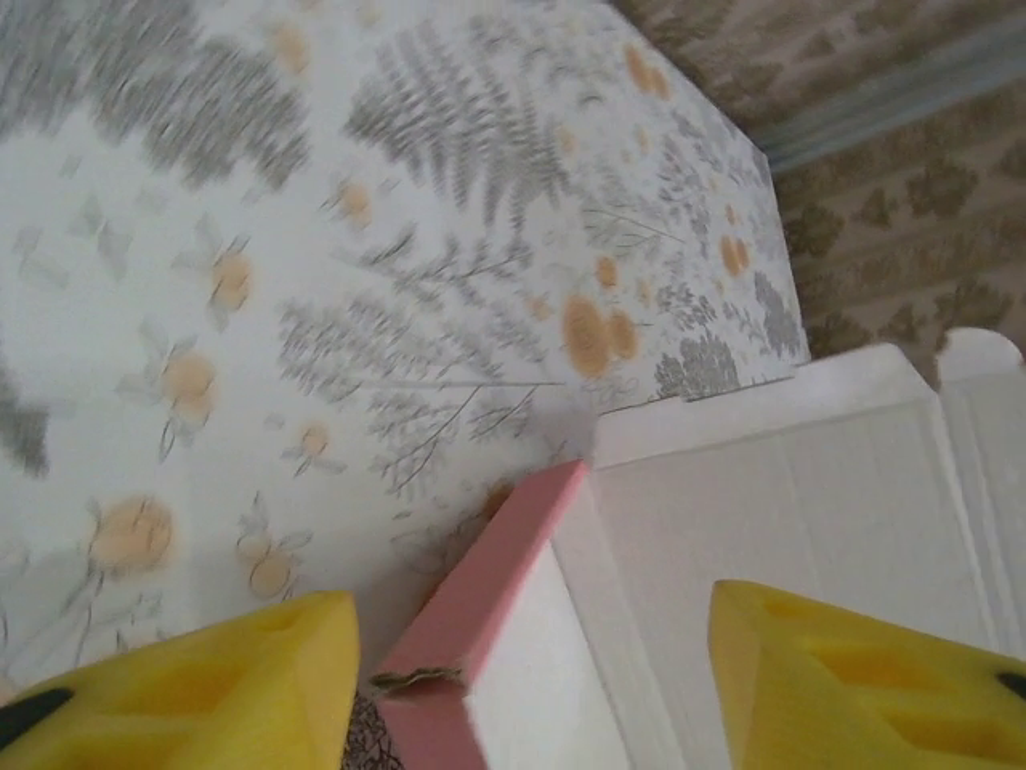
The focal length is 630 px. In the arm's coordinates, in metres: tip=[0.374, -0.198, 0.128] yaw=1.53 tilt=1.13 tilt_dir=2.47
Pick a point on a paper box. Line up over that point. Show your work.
Paper box: pixel (845, 485)
Going straight down, the gripper lands at: (192, 621)
Error right in the picture ~ 0.150 m
Error up in the picture ~ 0.040 m
Picture right, in the arm's axes = (cos(yaw), sin(yaw)) = (cos(1.53), sin(1.53)) = (0.041, 0.999)
Picture up, in the arm's axes = (-sin(yaw), cos(yaw)) = (-0.999, 0.041)
Move = error right * picture right + error up * picture up = 0.150 * (0.041, 0.999) + 0.040 * (-0.999, 0.041) = (-0.034, 0.151) m
Goal = tip + move = (0.374, -0.198) + (-0.034, 0.151) = (0.340, -0.047) m
Length of the move = sqrt((-0.034)**2 + 0.151**2) = 0.155 m
Already lined up (within 0.02 m)? 0.155 >= 0.02, so no
